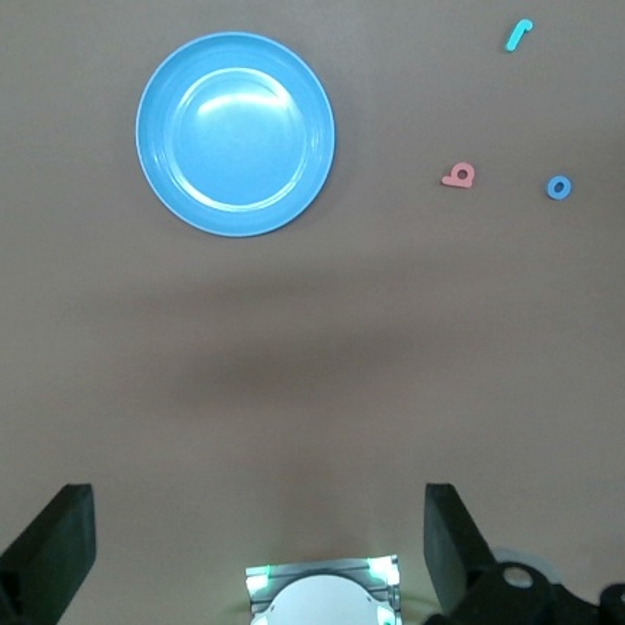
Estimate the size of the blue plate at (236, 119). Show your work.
Actual span ≈ 19.7 cm
Edge pixels: (235, 33), (235, 236)
Apparent span = 236 - 33 = 203 px
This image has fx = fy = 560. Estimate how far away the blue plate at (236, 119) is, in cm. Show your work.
Depth = focal length * actual span / apparent span = 560 * 19.7 / 203 = 54.3 cm
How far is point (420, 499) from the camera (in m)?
0.687
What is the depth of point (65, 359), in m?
0.632
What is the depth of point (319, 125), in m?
0.563
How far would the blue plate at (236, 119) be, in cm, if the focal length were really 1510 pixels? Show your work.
Depth = focal length * actual span / apparent span = 1510 * 19.7 / 203 = 146.5 cm
